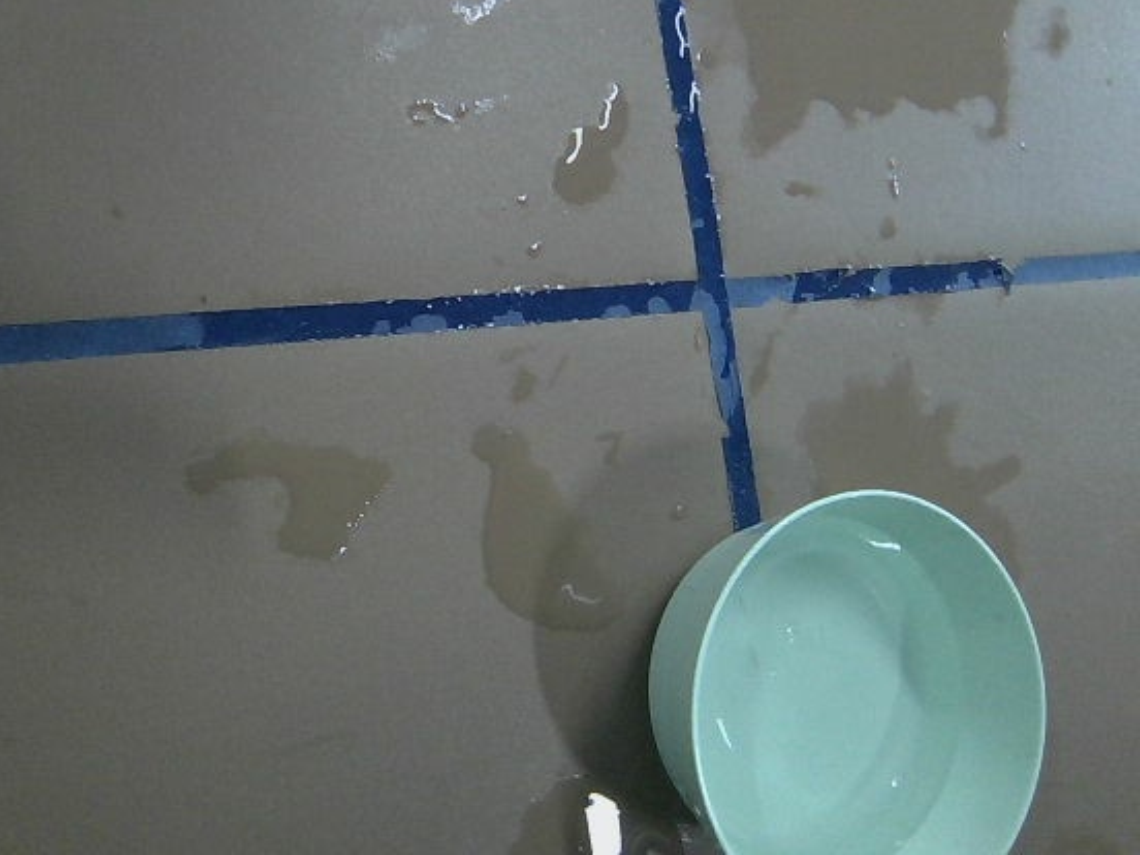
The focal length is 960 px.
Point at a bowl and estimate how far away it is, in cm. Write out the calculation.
Pixel: (847, 670)
Edge pixels: (651, 672), (1041, 672)
Size in the image = 1041 − 651 = 390 px
True size ≈ 11.8 cm
Depth = focal length × true size ÷ size in the image = 960 × 11.8 ÷ 390 = 29.0 cm
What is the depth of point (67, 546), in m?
0.242
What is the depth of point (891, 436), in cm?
32.9
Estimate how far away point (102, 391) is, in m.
0.249
